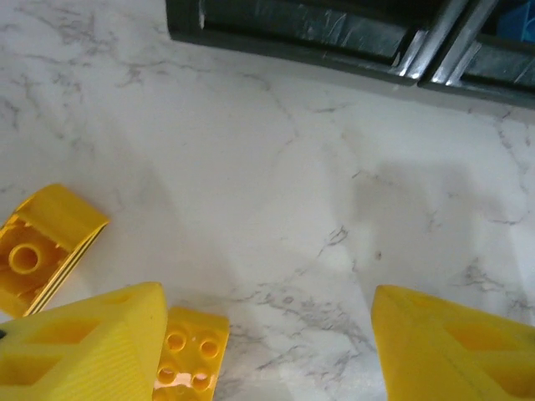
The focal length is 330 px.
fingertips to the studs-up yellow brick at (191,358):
1.5 inches left, 2.7 inches down, 1.1 inches forward.
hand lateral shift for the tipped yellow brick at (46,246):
4.0 inches left.
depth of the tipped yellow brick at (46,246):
5.8 inches.
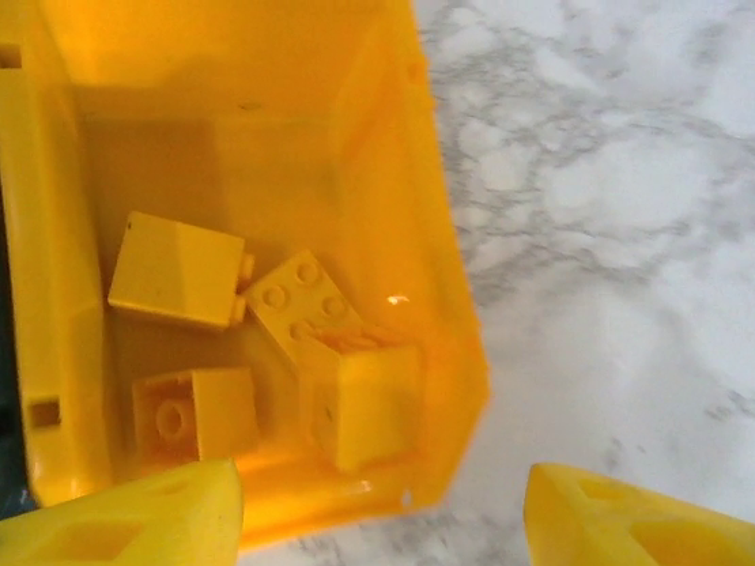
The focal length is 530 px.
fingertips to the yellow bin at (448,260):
0.7 inches right, 0.3 inches up, 3.4 inches forward.
